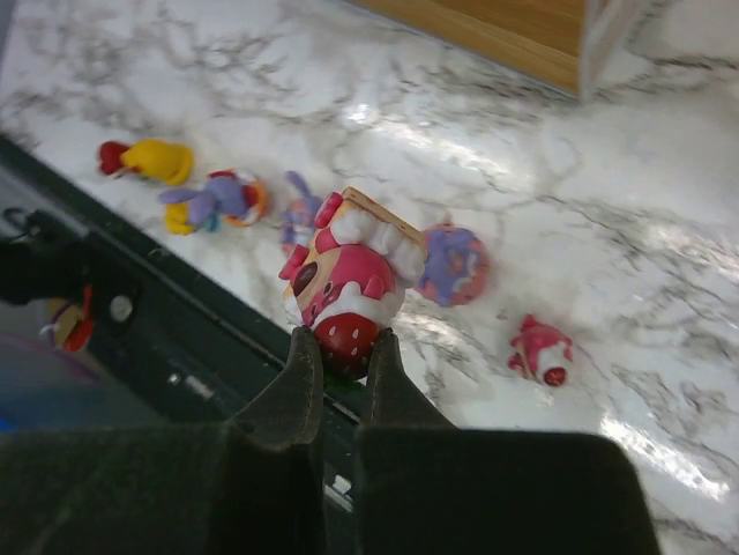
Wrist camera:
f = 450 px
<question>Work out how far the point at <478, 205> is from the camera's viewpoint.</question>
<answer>33.8 centimetres</answer>
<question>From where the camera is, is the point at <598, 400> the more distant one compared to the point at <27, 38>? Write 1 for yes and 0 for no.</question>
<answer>0</answer>
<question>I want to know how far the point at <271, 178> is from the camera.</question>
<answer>41.2 centimetres</answer>
